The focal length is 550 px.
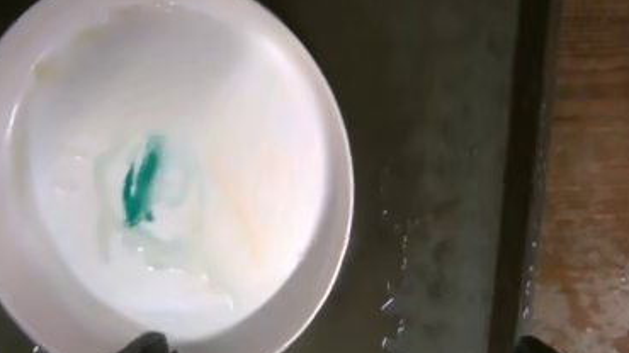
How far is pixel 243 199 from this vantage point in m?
0.260

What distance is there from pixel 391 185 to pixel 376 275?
42 mm

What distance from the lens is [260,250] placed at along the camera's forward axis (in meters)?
0.261

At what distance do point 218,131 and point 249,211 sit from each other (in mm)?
40

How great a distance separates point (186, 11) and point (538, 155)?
168 millimetres

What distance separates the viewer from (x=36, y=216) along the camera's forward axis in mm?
284

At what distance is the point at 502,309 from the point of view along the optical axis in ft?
0.788

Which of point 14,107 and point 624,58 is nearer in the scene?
point 624,58

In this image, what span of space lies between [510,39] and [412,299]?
122 mm

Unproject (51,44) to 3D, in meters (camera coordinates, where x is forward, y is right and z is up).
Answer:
(0.265, -0.125, 0.063)

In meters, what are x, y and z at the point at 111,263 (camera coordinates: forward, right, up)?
(0.280, -0.101, -0.043)

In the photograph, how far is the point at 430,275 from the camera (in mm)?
246

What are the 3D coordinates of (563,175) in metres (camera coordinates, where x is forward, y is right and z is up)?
(0.229, 0.106, 0.000)

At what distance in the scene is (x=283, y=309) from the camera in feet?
0.856

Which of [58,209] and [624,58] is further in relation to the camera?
[58,209]

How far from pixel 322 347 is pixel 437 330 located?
5.4cm

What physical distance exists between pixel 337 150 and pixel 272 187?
0.118 ft

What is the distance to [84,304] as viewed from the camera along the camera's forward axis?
28.2 centimetres

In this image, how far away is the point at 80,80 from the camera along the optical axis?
270 millimetres

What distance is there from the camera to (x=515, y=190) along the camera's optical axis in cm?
23.5
